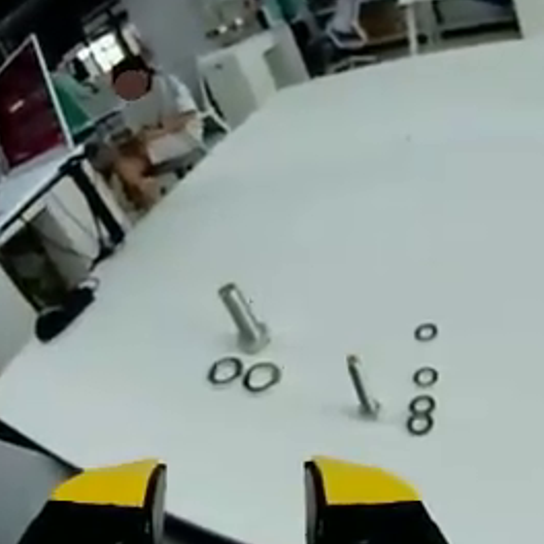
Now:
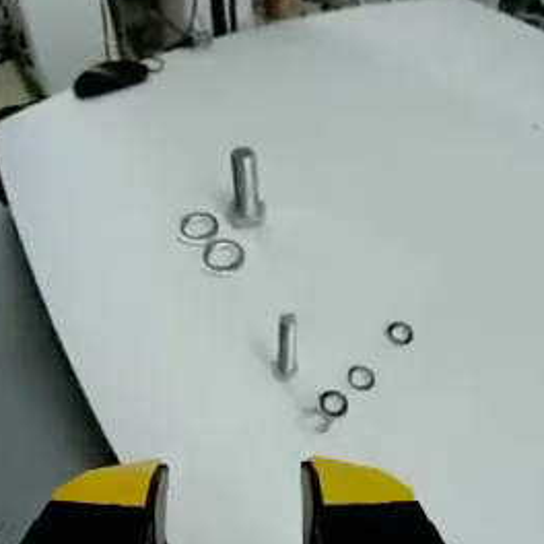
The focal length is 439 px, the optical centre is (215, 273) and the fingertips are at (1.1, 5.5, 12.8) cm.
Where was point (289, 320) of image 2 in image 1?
[354, 361]
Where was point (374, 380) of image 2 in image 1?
[436, 373]
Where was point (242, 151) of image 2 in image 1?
[225, 288]
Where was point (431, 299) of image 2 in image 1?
[431, 297]
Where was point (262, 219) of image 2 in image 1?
[269, 334]
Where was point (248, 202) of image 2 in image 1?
[252, 328]
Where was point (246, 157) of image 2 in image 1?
[231, 291]
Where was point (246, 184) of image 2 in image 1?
[243, 314]
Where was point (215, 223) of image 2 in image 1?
[237, 361]
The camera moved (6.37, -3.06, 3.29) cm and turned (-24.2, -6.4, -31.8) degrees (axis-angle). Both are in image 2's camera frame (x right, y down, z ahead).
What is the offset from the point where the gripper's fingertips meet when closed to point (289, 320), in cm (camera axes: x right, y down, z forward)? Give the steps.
Same point in image 1: (354, 361)
Lens distortion: small
With the camera's turn undone = (354, 361) rotated by (24.2, 6.4, 31.8) degrees = (385, 257)
Parallax in x = 385 - 289 = 96 px
Pixels from centre = 385 - 215 = 170 px
Depth = (focal length · move right - pixels from centre · move ahead) / parallax = (439 · 6.37 - 170 · 3.29) / 96 = (2796.43 - 559.3) / 96 = 2237.13 / 96 = 23.3 cm
Right of the camera = (x - centre x) · depth / focal length = (289 - 215) · 23.3 / 439 = 3.9 cm
Down from the camera = (y - centre y) · depth / focal length = (320 - 273) · 23.3 / 439 = 2.5 cm
From the fingertips = (right, down, depth) - fingertips = (3.9, 2.5, 23.3) - (1.1, 5.5, 12.8) = (2.8, -3.0, 10.5) cm
Between the fingers? no
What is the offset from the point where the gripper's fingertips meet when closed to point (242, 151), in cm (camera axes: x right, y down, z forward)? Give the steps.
Same point in image 1: (225, 288)
Lens distortion: small
With the camera's turn undone = (225, 288) rotated by (24.2, 6.4, 31.8) degrees = (319, 121)
Parallax in x = 319 - 242 = 77 px
Pixels from centre = 319 - 215 = 104 px
Depth = (focal length · move right - pixels from centre · move ahead) / parallax = (439 · 6.37 - 104 · 3.29) / 77 = (2796.43 - 342.16) / 77 = 2454.27 / 77 = 31.9 cm
Right of the camera ≈ 2.0 cm
Down from the camera ≈ -9.1 cm
From the fingertips = (right, down, depth) - fingertips = (2.0, -9.1, 31.9) - (1.1, 5.5, 12.8) = (0.9, -14.6, 19.1) cm
Between the fingers? no
